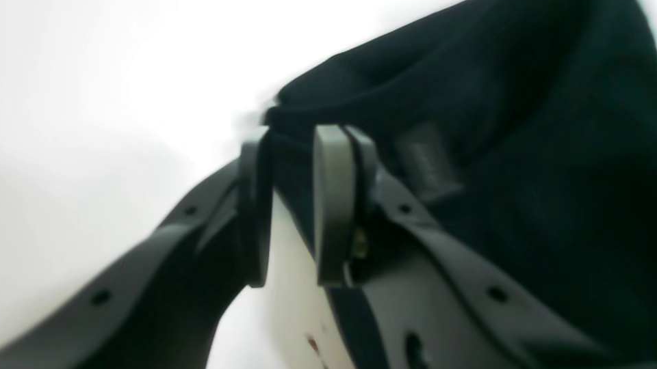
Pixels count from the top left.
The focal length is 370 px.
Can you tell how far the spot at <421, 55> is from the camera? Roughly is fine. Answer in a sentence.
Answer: By my estimate, the spot at <421, 55> is 0.22 m from the camera.
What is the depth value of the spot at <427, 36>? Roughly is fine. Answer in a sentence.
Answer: Measured from the camera, the spot at <427, 36> is 0.22 m away.
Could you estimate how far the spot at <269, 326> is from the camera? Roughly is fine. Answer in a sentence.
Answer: The distance from the camera to the spot at <269, 326> is 0.22 m.
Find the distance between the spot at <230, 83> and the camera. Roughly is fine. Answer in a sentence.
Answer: The depth of the spot at <230, 83> is 0.23 m.
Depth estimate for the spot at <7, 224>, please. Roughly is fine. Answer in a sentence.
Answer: The depth of the spot at <7, 224> is 0.23 m.
